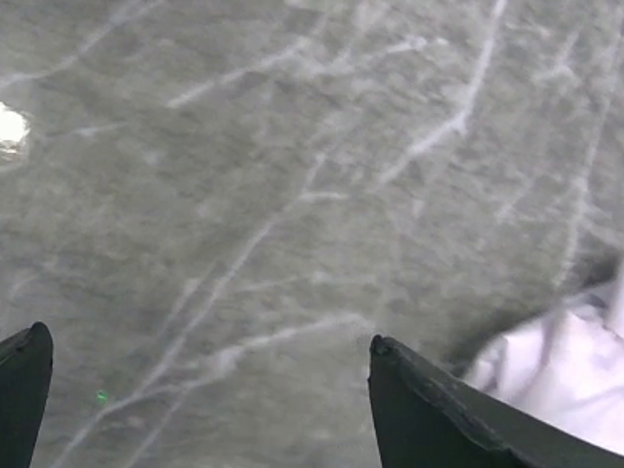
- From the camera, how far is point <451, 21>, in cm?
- Somewhere near 37.2 cm.
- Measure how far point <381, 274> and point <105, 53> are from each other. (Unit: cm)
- Best guess: 19.0 cm.
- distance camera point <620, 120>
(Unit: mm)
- 449 mm or so.
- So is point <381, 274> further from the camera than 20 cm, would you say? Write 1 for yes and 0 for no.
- 1
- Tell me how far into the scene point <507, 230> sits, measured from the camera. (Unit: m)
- It's roughly 0.408 m from the lens.
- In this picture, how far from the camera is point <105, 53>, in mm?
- I'd estimate 277 mm.
